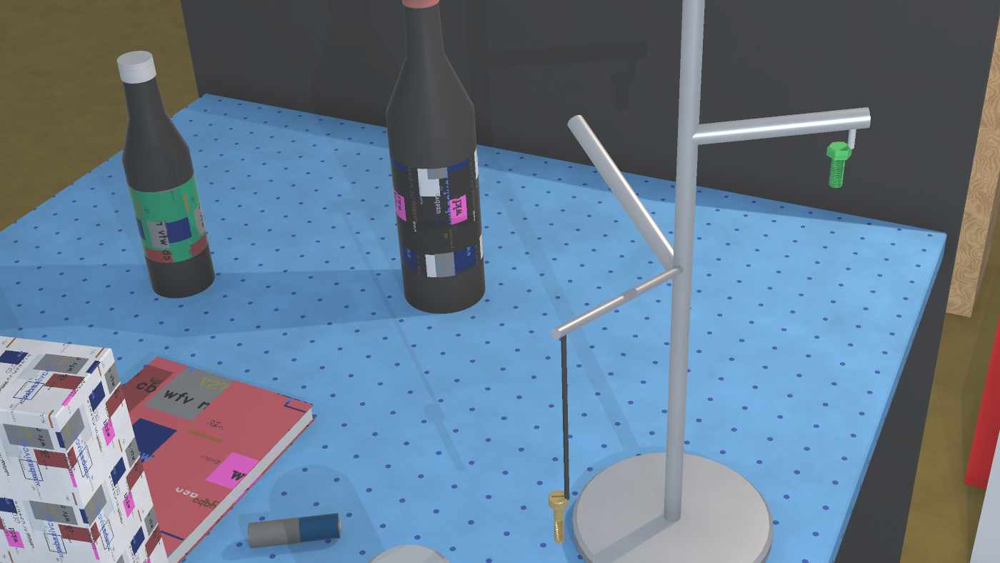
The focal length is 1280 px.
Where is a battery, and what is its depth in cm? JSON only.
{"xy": [294, 530], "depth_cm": 91.8}
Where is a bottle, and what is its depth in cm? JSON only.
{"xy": [162, 186], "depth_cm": 113.7}
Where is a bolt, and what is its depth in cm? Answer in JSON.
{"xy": [558, 506], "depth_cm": 72.9}
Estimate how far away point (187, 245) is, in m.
1.18
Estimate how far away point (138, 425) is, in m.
1.02
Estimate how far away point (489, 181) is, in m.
1.36
